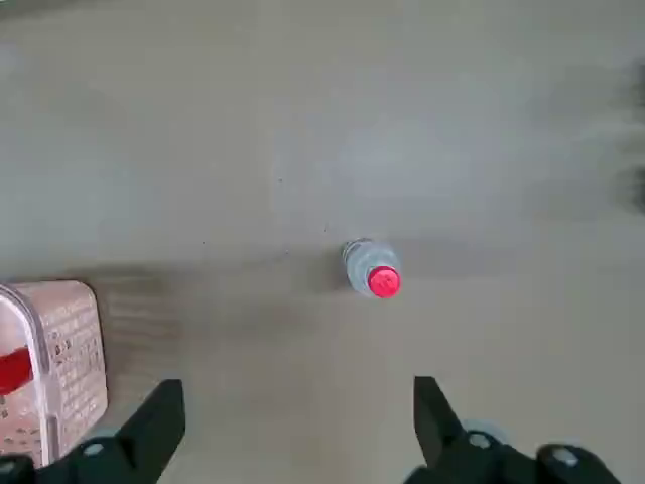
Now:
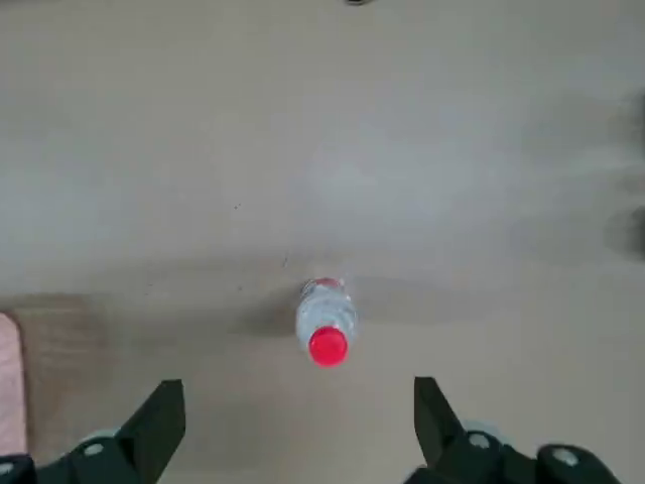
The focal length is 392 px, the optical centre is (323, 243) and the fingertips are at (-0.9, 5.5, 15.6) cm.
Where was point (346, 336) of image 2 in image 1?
[398, 274]
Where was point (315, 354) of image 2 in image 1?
[375, 288]
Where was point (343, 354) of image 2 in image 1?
[397, 288]
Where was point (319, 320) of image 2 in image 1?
[373, 262]
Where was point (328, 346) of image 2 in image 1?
[385, 281]
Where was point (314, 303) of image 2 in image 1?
[365, 250]
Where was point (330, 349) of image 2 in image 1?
[387, 283]
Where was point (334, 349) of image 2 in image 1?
[390, 283]
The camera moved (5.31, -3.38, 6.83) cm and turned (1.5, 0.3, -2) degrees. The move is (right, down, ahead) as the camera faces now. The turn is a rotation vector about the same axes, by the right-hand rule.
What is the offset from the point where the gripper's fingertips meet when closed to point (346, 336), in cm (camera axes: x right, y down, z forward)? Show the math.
Match in image 1: (398, 274)
Lens distortion: small
Corrected for the turn = (398, 274) rotated by (-1.5, -0.3, 2) degrees = (395, 287)
Parallax in x = 395 - 346 = 49 px
Pixels from centre = 395 - 323 = 72 px
Depth = (focal length * move right - pixels from centre * move ahead) / parallax = (392 * 5.31 - 72 * 6.83) / 49 = (2081.52 - 491.76) / 49 = 1589.76 / 49 = 32.4 cm
Right of the camera = (x - centre x) * depth / focal length = (346 - 323) * 32.4 / 392 = 1.9 cm
Down from the camera = (y - centre y) * depth / focal length = (336 - 243) * 32.4 / 392 = 7.7 cm
From the fingertips = (right, down, depth) - fingertips = (1.9, 7.7, 32.4) - (-0.9, 5.5, 15.6) = (2.8, 2.2, 16.8) cm
Between the fingers? no
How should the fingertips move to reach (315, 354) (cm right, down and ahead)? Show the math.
Match in image 1: (375, 288)
Lens distortion: small
Corrected for the turn = (375, 288) rotated by (-1.5, -0.3, 2) degrees = (371, 300)
Parallax in x = 371 - 315 = 56 px
Pixels from centre = 371 - 323 = 48 px
Depth = (focal length * move right - pixels from centre * move ahead) / parallax = (392 * 5.31 - 48 * 6.83) / 56 = (2081.52 - 327.84) / 56 = 1753.68 / 56 = 31.3 cm
Right of the camera = (x - centre x) * depth / focal length = (315 - 323) * 31.3 / 392 = -0.6 cm
Down from the camera = (y - centre y) * depth / focal length = (354 - 243) * 31.3 / 392 = 8.9 cm
From the fingertips = (right, down, depth) - fingertips = (-0.6, 8.9, 31.3) - (-0.9, 5.5, 15.6) = (0.3, 3.4, 15.7) cm
Between the fingers? no
